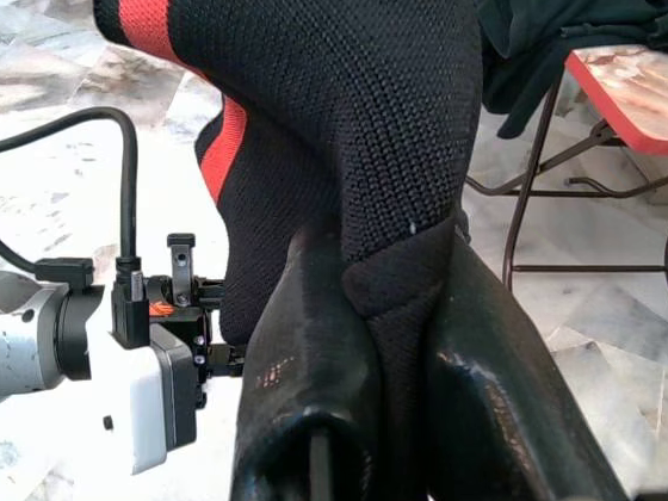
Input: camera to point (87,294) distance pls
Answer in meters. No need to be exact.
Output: 0.25 meters
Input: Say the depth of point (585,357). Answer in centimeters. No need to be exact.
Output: 109 centimeters
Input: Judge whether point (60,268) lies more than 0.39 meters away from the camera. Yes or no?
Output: no
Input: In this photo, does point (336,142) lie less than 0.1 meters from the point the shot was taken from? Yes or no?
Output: yes
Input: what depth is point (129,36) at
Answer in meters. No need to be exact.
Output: 0.09 meters
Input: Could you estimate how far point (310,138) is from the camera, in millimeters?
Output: 73 millimeters
